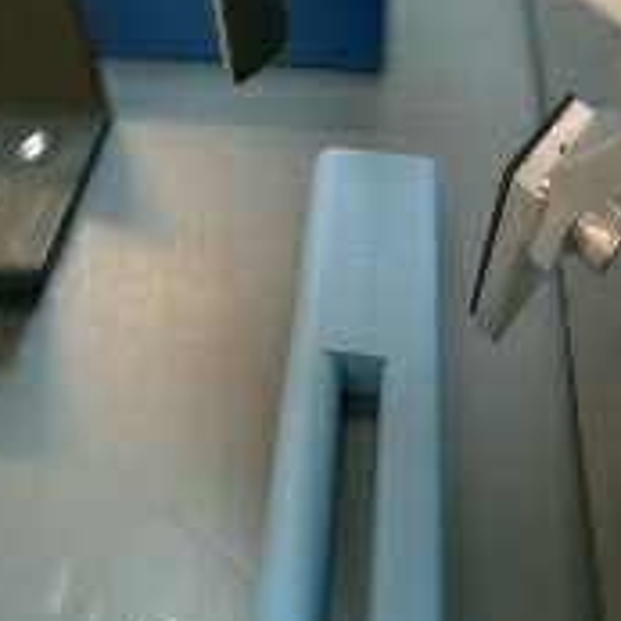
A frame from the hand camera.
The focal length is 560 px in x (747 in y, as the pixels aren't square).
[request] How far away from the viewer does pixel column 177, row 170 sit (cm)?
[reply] Roughly 25.7 centimetres.
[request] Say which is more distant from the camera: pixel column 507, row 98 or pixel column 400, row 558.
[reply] Pixel column 507, row 98.
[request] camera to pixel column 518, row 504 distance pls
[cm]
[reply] Roughly 18.3 centimetres.
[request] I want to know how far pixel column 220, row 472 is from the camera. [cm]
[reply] Roughly 19.3 centimetres.
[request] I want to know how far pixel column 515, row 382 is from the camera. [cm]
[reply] Roughly 20.3 centimetres.
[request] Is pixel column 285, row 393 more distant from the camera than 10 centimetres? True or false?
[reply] True.
